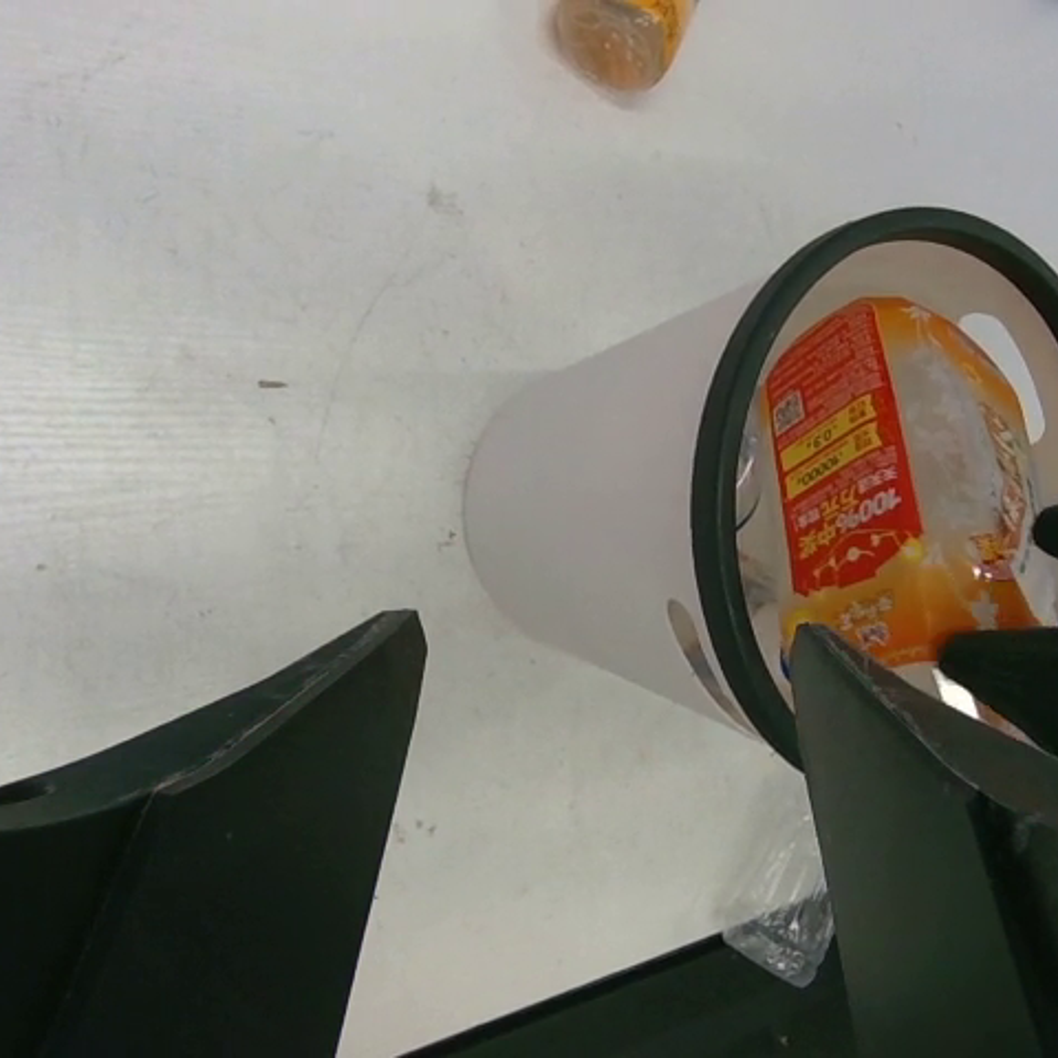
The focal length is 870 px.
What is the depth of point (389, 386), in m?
0.433
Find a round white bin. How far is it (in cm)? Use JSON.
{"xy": [605, 516], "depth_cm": 31.1}
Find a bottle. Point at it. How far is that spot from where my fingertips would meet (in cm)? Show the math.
Where the fingertips would meet: at (603, 639), depth ≈ 14.9 cm
Bottle: at (620, 42), depth ≈ 45.1 cm
Forward = object depth − fingertip depth = 45.1 − 14.9 = 30.2 cm
Right of the fingertips ≈ -0.1 cm
Down from the fingertips ≈ -27.7 cm
Total distance = √(forward² + right² + down²) = √(30.2² + (-0.1)² + (-27.7)²) = 41.0 cm
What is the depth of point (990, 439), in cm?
26.9
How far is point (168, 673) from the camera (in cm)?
38.5
